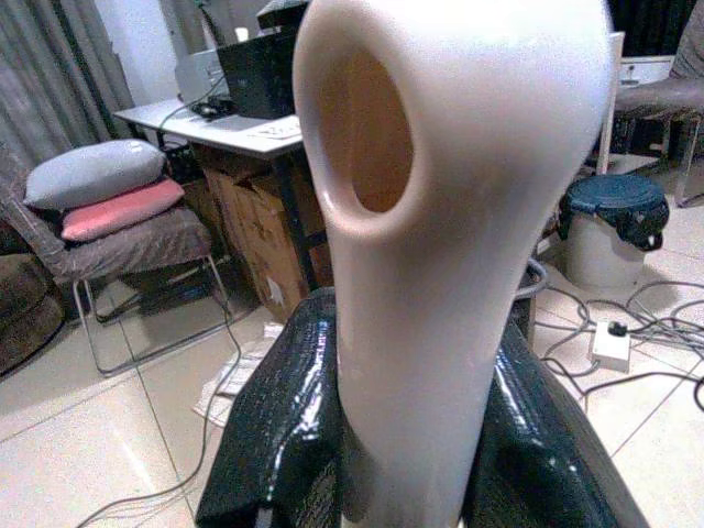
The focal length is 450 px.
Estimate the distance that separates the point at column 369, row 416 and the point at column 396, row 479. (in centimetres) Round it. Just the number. 1
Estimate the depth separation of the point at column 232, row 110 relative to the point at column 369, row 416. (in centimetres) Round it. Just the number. 112
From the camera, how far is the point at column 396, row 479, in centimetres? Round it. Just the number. 6
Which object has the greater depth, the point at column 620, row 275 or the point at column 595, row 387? point at column 620, row 275
